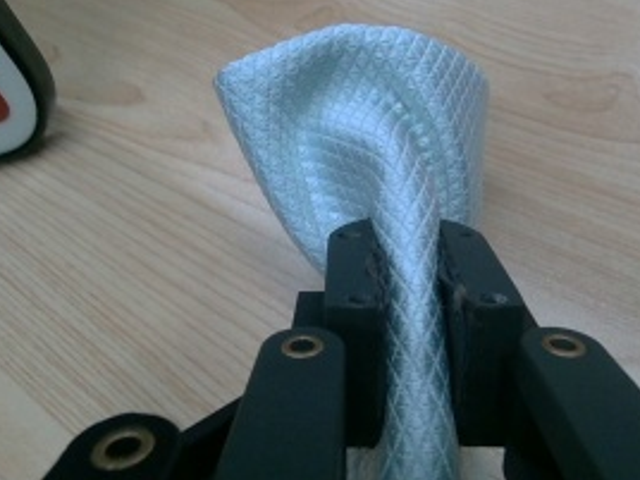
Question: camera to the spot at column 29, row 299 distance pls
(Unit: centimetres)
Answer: About 16.5cm

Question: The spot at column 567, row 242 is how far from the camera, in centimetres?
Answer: About 13.2cm

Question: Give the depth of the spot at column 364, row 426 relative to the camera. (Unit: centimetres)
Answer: About 7.8cm

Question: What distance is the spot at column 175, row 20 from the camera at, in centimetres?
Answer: About 20.6cm

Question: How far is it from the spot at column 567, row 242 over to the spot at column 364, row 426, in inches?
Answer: About 3.3in

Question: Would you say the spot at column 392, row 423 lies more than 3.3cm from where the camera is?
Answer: Yes

